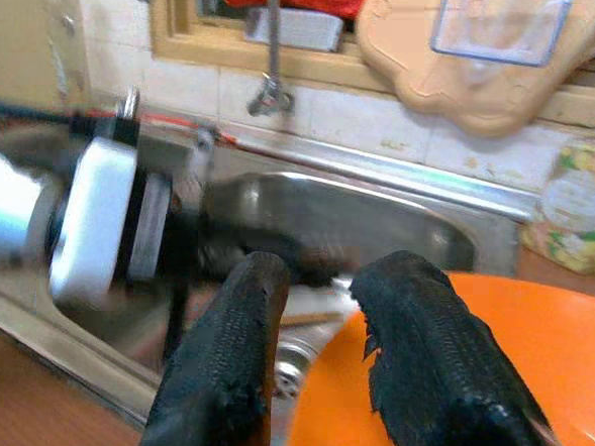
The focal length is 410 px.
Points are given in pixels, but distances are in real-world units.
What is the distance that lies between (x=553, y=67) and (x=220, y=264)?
0.460m

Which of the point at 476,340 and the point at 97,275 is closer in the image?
the point at 476,340

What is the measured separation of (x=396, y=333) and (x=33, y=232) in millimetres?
145

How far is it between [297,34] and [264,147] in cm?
18.7

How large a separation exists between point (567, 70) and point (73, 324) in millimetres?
550

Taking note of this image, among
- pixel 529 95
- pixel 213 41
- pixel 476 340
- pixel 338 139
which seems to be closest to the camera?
pixel 476 340

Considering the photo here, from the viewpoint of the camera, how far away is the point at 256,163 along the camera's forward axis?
614 mm

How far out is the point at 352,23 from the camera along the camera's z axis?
0.615 metres

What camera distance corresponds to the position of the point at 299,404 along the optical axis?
0.674ft

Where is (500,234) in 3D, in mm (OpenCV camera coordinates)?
(228, 13, 455)

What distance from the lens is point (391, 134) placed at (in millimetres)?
590

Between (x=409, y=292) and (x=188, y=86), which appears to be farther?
(x=188, y=86)

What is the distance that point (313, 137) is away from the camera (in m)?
0.655

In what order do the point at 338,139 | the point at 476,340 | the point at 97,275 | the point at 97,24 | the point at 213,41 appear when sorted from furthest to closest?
the point at 97,24
the point at 213,41
the point at 338,139
the point at 97,275
the point at 476,340

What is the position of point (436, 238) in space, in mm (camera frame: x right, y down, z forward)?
(169, 19, 491)

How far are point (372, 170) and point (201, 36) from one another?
410mm

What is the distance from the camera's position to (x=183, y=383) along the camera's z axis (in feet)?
0.199

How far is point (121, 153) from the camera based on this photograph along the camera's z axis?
14.3cm

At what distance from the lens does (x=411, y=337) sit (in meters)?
0.071

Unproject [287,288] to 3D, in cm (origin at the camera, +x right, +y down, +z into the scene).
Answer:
(-0.2, 1.5, 9.4)

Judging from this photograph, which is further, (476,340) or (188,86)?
(188,86)

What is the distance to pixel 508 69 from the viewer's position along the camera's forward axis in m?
0.474

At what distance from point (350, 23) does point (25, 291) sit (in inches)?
21.89
